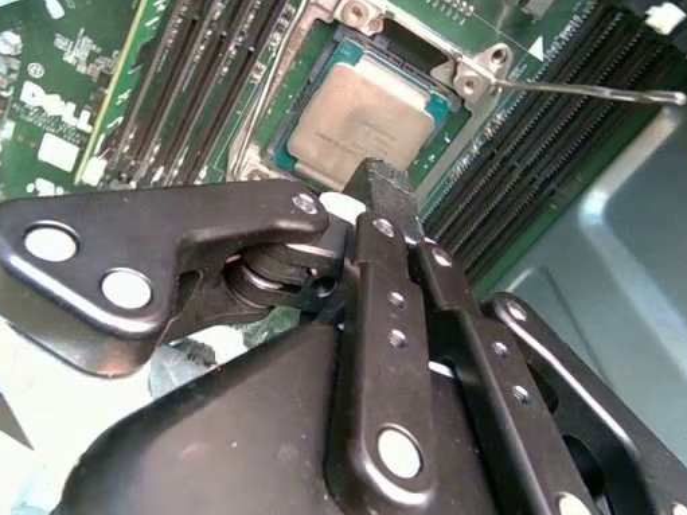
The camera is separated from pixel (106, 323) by 6.4 cm.
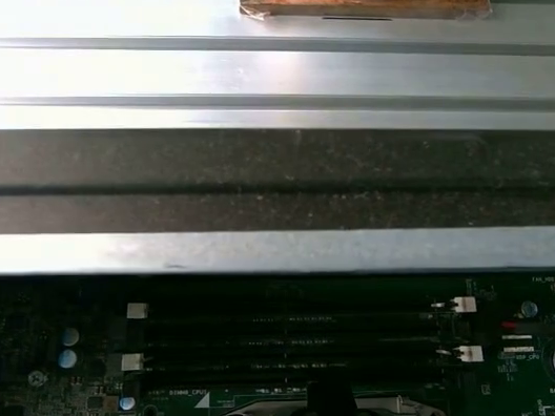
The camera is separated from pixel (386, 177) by 5.3 cm.
